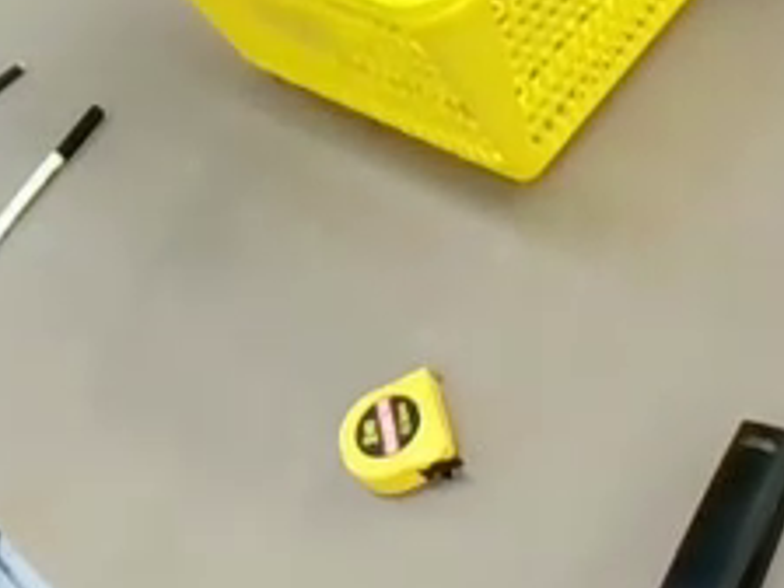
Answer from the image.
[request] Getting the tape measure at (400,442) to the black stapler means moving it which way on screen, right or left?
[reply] right
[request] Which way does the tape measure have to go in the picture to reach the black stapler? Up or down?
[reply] down
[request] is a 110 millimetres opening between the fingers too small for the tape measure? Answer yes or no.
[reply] No
